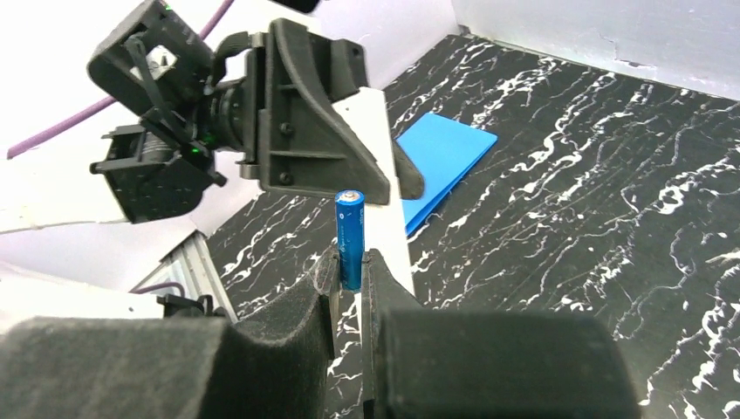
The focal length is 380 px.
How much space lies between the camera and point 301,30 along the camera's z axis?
220 millimetres

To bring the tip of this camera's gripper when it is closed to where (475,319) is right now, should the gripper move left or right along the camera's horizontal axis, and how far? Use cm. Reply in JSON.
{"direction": "right", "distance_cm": 1.7}

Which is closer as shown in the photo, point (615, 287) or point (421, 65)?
point (615, 287)

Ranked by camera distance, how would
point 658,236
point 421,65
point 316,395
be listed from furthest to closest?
point 421,65, point 658,236, point 316,395

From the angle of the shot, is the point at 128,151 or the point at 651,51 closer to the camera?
the point at 128,151

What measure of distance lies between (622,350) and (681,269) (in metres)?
0.112

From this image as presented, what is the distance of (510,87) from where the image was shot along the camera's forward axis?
67.0 centimetres

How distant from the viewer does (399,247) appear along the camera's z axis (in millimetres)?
215

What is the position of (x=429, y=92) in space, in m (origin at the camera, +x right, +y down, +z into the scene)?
(0.118, -0.242, 0.753)

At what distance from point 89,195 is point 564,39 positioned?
72.5 cm

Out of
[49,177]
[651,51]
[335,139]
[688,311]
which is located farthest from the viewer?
[651,51]

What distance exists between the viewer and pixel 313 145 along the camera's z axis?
0.725ft

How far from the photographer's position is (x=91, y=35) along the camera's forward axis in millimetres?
529

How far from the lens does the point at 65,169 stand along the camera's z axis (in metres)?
0.278

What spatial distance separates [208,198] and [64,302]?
38.5cm

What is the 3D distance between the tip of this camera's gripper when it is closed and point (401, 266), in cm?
7.3

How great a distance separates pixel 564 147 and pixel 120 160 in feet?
1.790

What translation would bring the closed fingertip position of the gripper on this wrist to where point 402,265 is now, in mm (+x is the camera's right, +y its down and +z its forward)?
(26, 12, 67)

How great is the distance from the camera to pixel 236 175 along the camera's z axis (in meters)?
0.750

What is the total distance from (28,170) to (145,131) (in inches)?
3.25

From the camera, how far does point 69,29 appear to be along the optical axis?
1.682ft

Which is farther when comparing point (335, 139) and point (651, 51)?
point (651, 51)

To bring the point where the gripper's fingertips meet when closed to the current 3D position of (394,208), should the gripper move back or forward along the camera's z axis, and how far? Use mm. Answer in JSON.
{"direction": "forward", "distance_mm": 64}

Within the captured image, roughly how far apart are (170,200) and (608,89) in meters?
0.627

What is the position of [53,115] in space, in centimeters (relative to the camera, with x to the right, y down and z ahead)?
(-46.6, -14.4, 55.0)

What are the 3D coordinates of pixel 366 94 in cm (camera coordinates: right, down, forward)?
(-0.2, -6.8, 21.6)

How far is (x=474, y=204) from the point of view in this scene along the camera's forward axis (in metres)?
0.554
